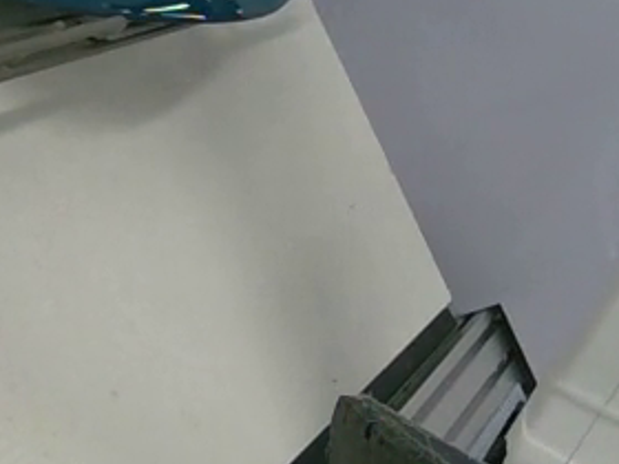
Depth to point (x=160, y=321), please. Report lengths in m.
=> Approximately 0.507 m.
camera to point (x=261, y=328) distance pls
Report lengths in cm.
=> Depth: 57.9 cm.
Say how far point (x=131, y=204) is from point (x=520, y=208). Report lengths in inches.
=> It's about 14.8 in.
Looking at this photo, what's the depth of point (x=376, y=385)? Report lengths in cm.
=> 66.2 cm, roughly.
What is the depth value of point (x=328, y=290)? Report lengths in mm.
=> Point (x=328, y=290) sits about 652 mm away.
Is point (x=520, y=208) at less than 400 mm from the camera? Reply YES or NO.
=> NO
